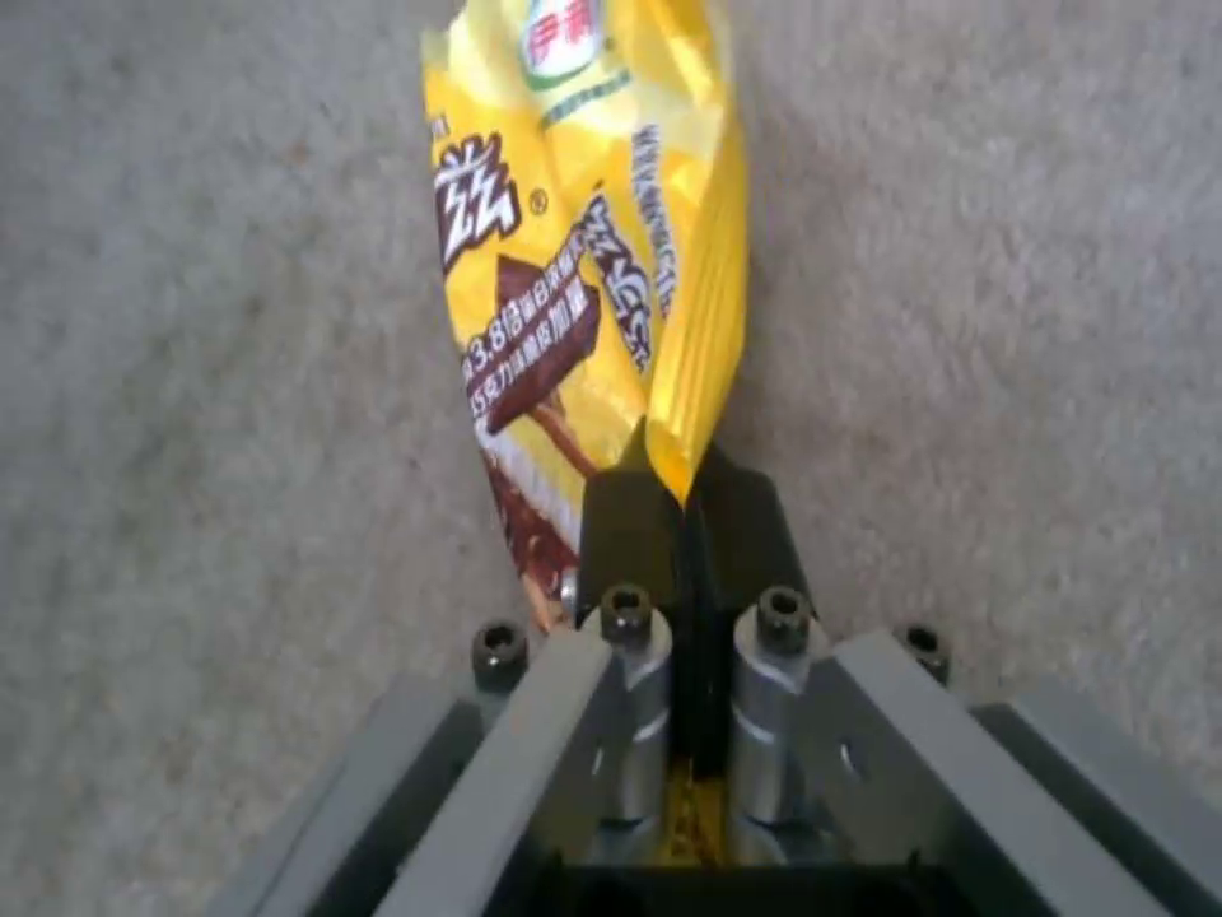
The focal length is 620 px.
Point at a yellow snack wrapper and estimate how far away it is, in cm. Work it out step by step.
Location: (592, 167)
Edges: (451, 320), (745, 290)
Apparent size = sqrt((745 - 451)^2 + (320 - 290)^2) = 296 px
Physical size ≈ 5.9 cm
Distance = focal length * physical size / apparent size = 620 * 5.9 / 296 = 12.4 cm
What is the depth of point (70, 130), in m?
0.151
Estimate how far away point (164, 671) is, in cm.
13.2
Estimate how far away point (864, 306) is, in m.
0.133
